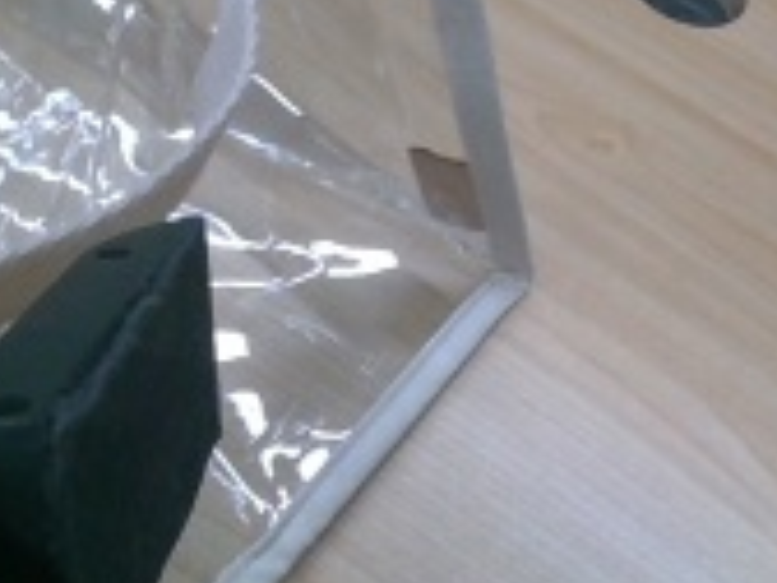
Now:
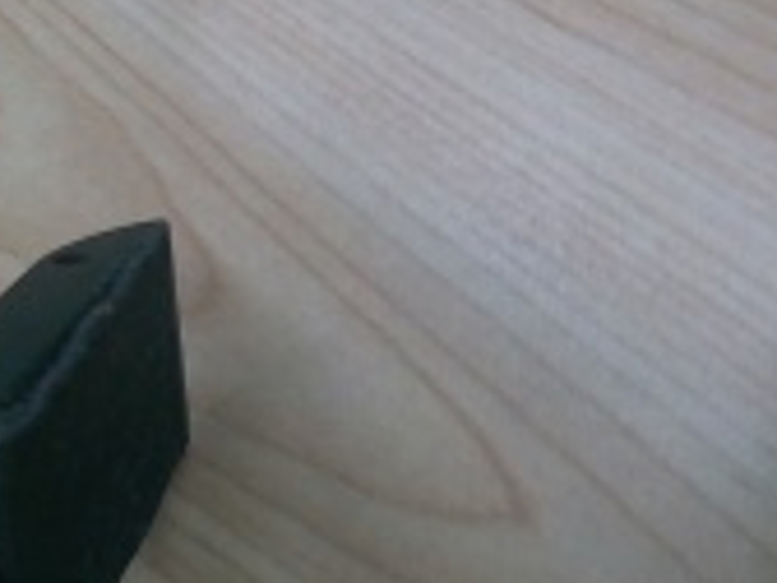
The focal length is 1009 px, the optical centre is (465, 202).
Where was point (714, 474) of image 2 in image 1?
out of view
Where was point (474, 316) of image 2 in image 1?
out of view
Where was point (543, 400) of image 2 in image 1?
out of view
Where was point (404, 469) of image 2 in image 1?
out of view
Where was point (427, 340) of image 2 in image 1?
out of view
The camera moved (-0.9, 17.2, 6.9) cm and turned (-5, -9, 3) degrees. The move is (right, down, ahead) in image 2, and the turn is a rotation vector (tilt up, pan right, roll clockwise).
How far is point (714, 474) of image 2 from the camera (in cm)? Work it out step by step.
In image 1: out of view, so can't triangulate
Depth ≈ 10.3 cm
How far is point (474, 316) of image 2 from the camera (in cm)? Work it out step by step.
In image 1: out of view, so can't triangulate
Depth ≈ 11.1 cm
